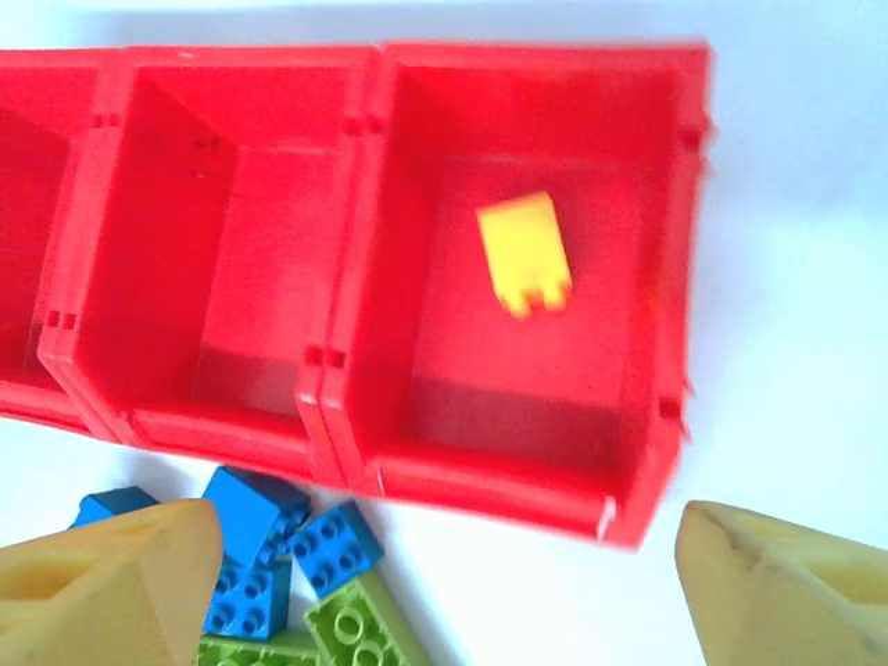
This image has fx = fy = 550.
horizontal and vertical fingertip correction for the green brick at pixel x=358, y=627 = 4 cm left and 16 cm down.
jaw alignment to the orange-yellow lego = 3 cm right and 1 cm up.
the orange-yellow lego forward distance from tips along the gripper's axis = 16 cm.
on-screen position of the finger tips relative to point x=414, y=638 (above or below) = Above.
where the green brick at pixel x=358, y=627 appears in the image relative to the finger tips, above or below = Below.
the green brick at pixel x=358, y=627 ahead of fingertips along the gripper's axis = 9 cm.
